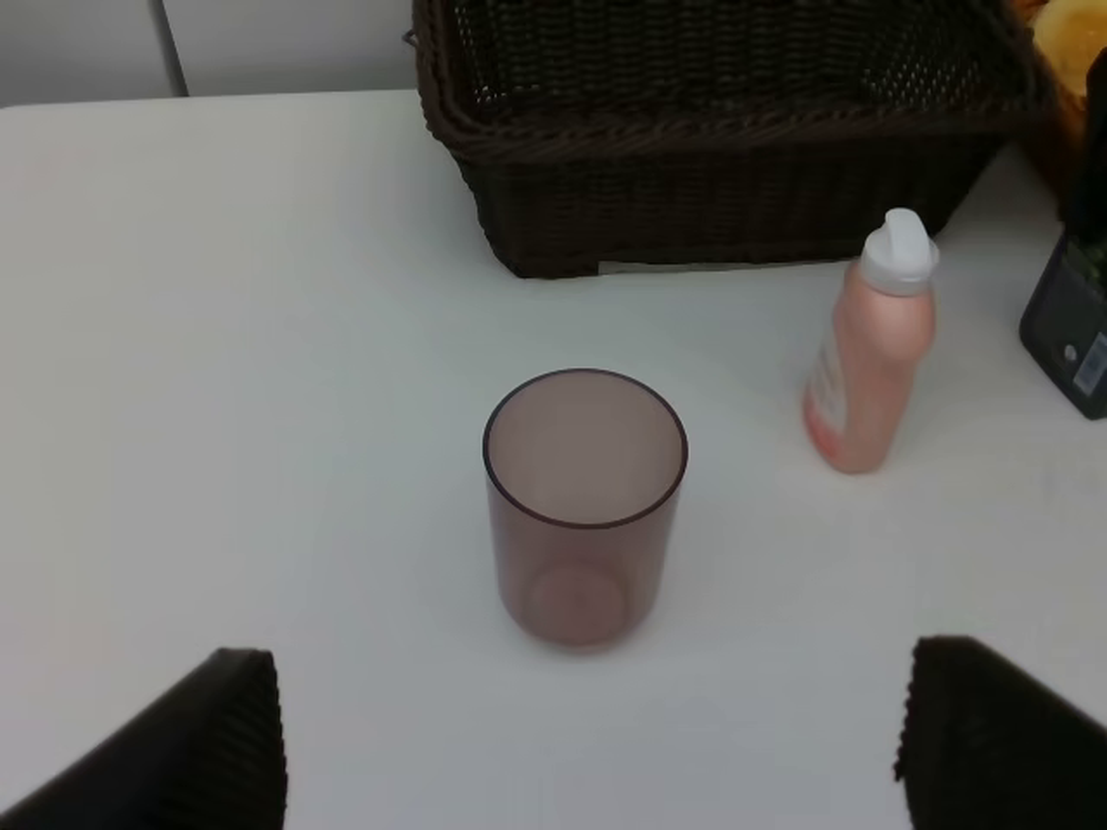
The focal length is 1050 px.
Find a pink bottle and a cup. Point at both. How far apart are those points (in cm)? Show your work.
Pink bottle: at (869, 355), depth ≈ 42.5 cm
Cup: at (583, 502), depth ≈ 41.3 cm
Offset across the image ≈ 12.9 cm
Depth offset = 42.5 - 41.3 = 1.2 cm
Distance = √(offset across the image² + depth offset²) = √(12.9² + 1.2²) = 13.0 cm
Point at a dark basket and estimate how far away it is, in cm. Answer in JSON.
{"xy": [727, 165], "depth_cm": 49.1}
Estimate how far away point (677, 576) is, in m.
0.44
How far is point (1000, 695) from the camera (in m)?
0.10
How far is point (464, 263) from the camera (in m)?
0.56
